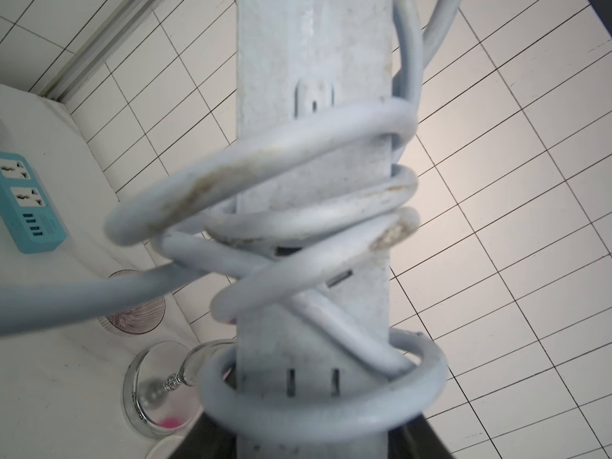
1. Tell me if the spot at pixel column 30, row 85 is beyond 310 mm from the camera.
yes
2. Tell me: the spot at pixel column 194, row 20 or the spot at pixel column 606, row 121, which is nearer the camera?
the spot at pixel column 606, row 121
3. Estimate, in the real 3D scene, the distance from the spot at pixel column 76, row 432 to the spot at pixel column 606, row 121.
892 mm
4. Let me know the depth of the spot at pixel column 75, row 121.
619 mm
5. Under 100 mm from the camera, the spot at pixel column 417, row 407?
yes
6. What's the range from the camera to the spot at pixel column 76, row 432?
351 mm
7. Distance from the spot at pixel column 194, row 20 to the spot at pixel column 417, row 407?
698 mm
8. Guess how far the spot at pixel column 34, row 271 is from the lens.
401 mm
